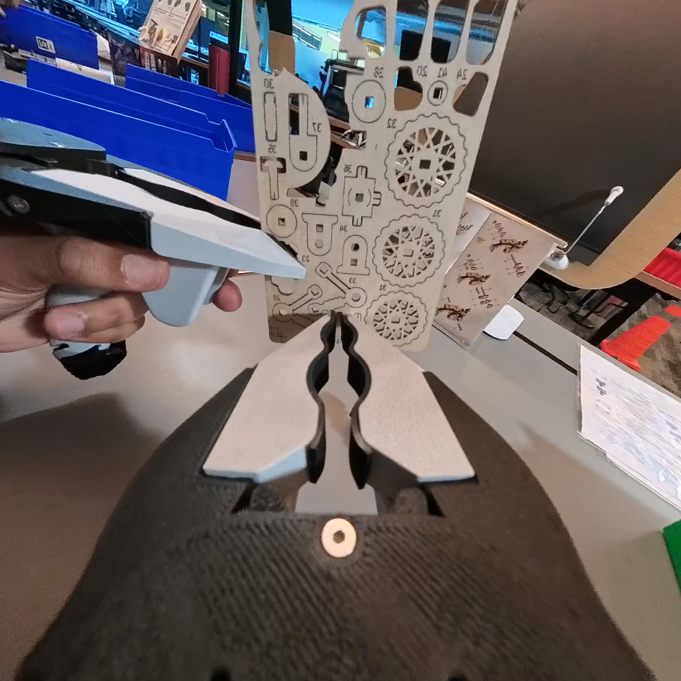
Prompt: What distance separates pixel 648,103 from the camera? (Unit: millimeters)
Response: approx. 326 mm

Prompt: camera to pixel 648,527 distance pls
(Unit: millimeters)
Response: approx. 260 mm

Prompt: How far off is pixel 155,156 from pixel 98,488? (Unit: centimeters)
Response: approx. 43.6 cm

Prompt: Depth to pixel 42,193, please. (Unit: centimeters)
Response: approx. 9.3 cm

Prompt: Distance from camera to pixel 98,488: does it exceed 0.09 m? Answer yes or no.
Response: yes

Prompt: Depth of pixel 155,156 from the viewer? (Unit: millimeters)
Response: approx. 401 mm

